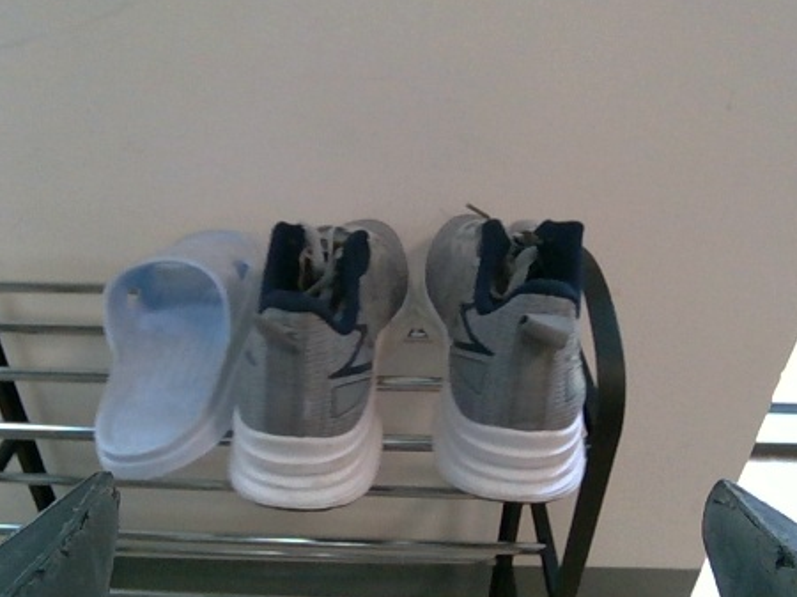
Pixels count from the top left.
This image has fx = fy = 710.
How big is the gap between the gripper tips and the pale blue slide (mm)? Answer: 338 millimeters
